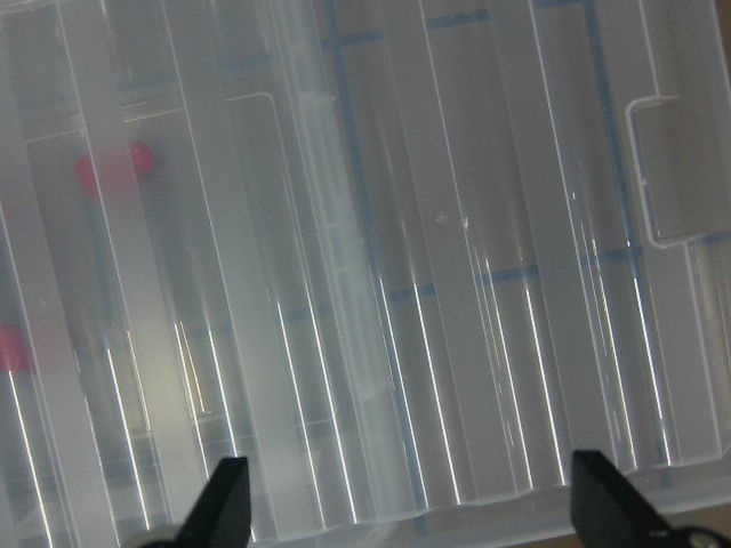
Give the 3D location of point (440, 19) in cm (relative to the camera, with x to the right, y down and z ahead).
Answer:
(6.6, -23.3, 48.7)

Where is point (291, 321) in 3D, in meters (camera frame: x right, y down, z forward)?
(-0.053, 0.033, 0.370)

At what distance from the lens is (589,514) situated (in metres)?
0.134

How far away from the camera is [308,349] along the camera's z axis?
1.216 feet

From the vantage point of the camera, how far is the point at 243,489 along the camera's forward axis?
5.53 inches

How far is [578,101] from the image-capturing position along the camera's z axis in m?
0.490

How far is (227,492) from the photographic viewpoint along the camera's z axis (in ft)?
0.410

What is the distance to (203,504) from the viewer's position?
12.0 centimetres

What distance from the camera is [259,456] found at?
0.367 m

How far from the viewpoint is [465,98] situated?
1.613ft

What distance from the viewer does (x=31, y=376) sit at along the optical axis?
0.370 m
